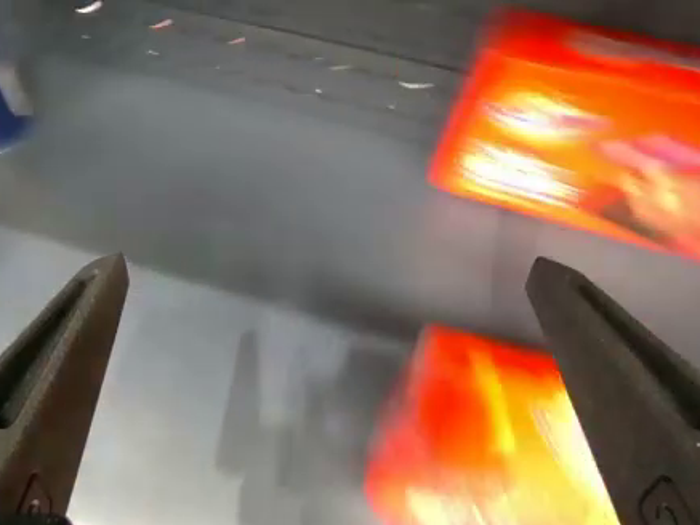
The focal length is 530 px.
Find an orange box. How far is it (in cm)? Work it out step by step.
Position in the image: (625, 135)
Edges: (613, 235), (654, 41)
Span in the image = sqrt((654 - 613)^2 + (235 - 41)^2) = 198 px
Physical span ≈ 11.1 cm
Depth = focal length * physical span / span in the image = 530 * 11.1 / 198 = 29.7 cm
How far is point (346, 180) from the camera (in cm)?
37.1
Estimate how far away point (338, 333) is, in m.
0.309
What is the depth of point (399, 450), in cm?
22.1
